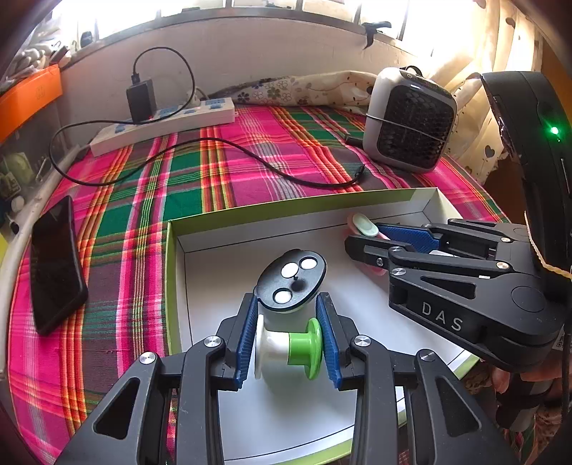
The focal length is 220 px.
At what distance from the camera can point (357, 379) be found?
2.55 inches

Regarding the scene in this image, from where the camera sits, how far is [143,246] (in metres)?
0.152

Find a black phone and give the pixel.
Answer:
(54, 264)

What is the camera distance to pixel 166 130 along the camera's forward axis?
0.272 meters

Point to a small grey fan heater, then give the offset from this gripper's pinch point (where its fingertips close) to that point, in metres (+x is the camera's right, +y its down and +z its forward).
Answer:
[409, 118], offset (0.149, -0.185, 0.073)

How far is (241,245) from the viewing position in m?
0.160

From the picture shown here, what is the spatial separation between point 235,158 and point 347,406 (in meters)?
0.253

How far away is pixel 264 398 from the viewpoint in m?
0.099

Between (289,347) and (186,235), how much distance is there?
0.319 ft

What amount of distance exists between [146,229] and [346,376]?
18.1 centimetres

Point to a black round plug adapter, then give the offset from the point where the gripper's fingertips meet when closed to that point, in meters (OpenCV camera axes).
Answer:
(291, 279), offset (0.004, -0.014, -0.005)

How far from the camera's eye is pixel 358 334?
8.2 centimetres

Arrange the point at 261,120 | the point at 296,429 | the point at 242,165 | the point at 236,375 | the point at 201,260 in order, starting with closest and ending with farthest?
the point at 236,375 < the point at 296,429 < the point at 201,260 < the point at 242,165 < the point at 261,120

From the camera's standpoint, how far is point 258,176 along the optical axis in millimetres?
214

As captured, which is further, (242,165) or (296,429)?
(242,165)

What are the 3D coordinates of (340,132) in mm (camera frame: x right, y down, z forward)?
(89, -178, 317)

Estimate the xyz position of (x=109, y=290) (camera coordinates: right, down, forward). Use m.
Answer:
(-0.134, 0.036, 0.126)

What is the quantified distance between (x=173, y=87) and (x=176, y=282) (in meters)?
0.418

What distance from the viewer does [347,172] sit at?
0.240 metres

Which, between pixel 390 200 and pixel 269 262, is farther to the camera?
pixel 390 200

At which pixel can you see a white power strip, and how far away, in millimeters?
[164, 121], 260 millimeters

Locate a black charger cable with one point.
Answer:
[250, 157]
